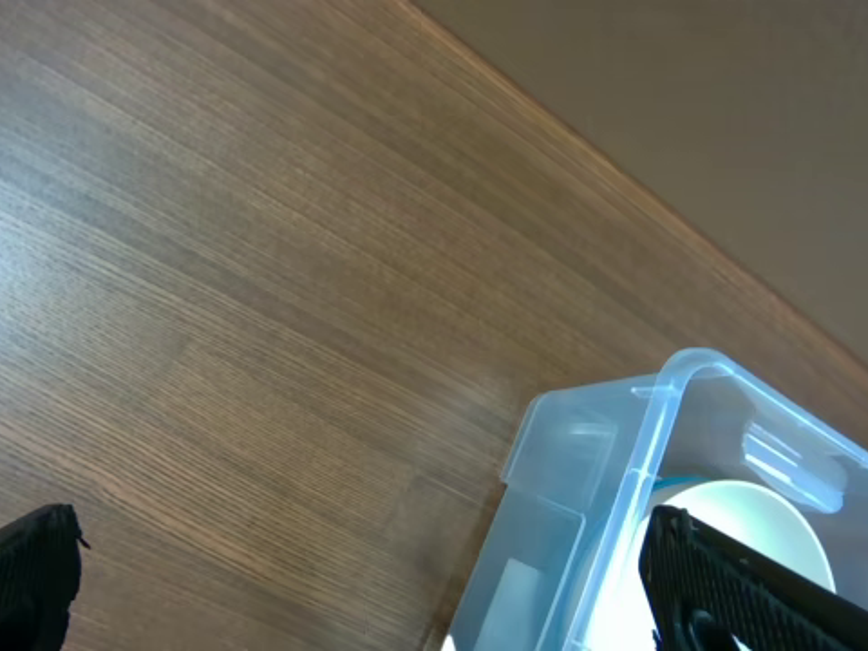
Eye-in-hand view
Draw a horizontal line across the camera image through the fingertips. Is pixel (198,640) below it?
Yes.
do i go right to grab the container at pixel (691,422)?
Yes.
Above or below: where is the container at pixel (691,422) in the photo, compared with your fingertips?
Above.
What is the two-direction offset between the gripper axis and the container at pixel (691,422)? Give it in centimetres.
18.9 cm to the right, 12.5 cm down.
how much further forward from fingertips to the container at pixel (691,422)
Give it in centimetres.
20.8 cm.
